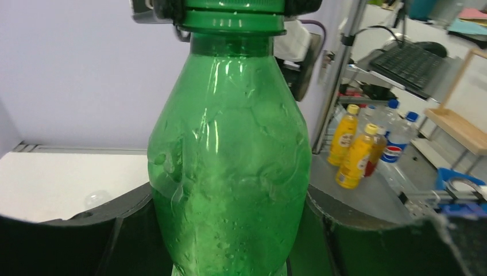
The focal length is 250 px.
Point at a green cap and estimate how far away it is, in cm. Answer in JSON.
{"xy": [244, 16], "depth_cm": 6.9}
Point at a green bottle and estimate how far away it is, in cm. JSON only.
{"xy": [228, 152], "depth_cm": 7.4}
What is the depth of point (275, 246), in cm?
9.0
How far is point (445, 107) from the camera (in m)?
2.190
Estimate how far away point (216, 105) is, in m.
0.074
